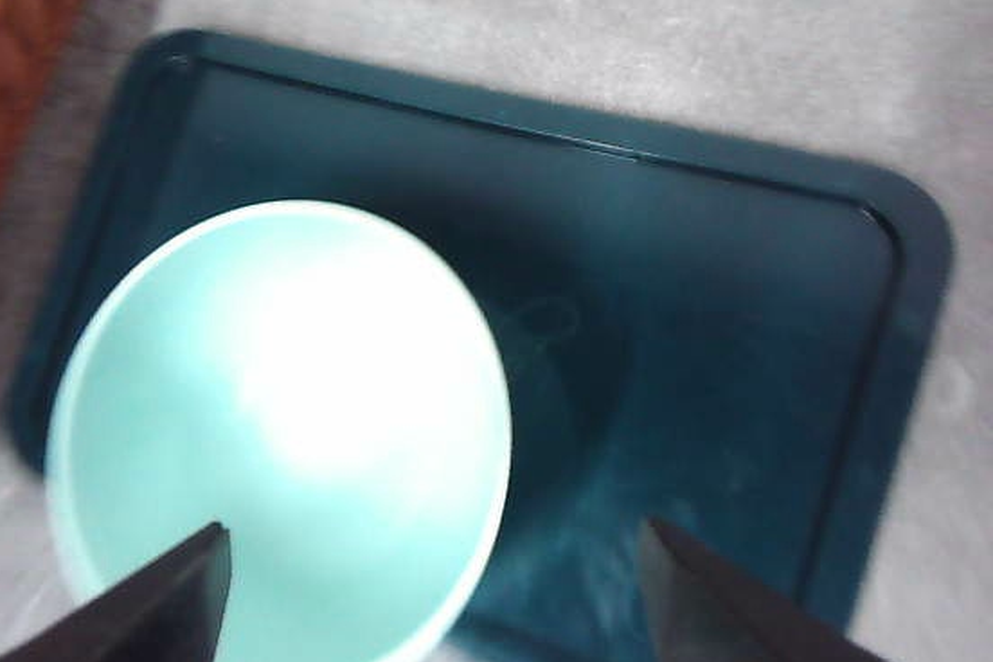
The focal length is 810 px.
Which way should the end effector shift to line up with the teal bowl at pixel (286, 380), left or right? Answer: left
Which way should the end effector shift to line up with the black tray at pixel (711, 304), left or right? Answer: right
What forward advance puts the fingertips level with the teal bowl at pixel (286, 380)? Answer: 12.8 centimeters
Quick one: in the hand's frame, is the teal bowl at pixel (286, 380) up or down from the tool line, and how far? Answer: 2.7 centimeters down
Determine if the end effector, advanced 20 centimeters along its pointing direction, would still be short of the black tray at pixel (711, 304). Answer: no
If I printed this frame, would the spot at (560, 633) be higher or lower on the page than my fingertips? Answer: lower
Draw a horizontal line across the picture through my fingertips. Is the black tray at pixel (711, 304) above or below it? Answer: above
